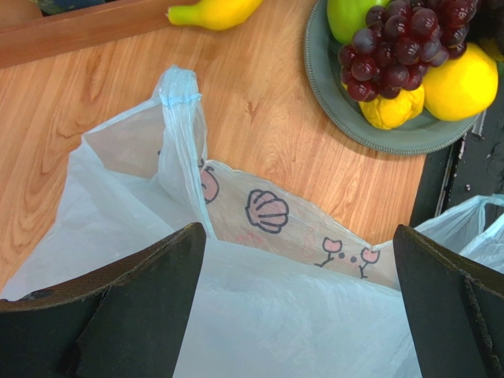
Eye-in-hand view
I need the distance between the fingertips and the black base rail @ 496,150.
about 35.0 cm
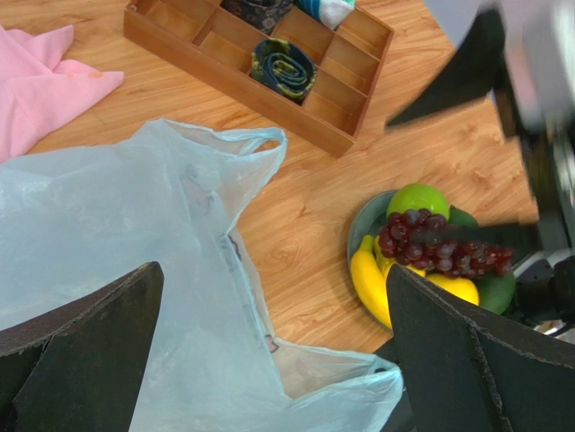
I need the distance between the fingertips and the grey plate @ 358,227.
about 40.6 cm
